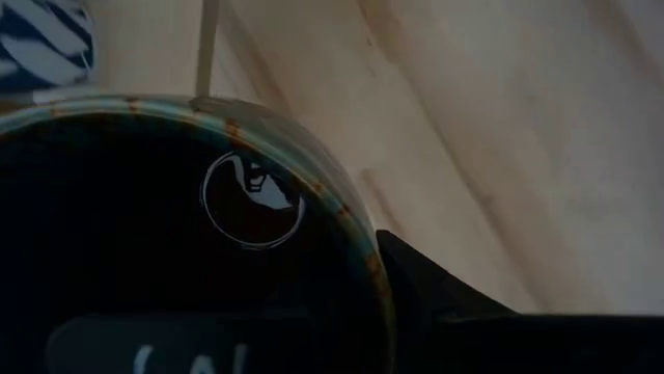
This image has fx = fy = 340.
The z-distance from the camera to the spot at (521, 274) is 27.9 centimeters.
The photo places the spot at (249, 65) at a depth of 35.5 centimeters.
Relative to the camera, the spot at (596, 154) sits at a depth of 23.9 centimeters.
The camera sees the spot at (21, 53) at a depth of 19.8 centimeters.
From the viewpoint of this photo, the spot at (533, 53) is 24.3 centimeters away.
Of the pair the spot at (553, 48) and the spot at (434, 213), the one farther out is the spot at (434, 213).
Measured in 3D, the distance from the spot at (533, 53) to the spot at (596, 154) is 8.5 centimeters.
